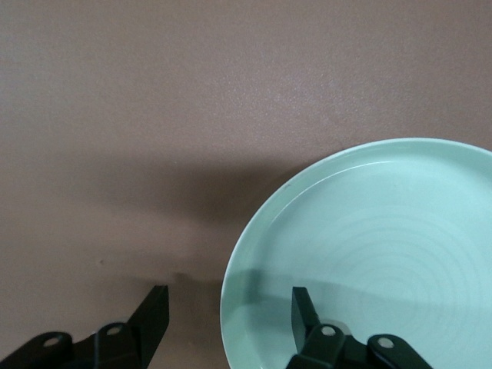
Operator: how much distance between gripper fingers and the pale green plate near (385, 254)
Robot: 3.5 in.
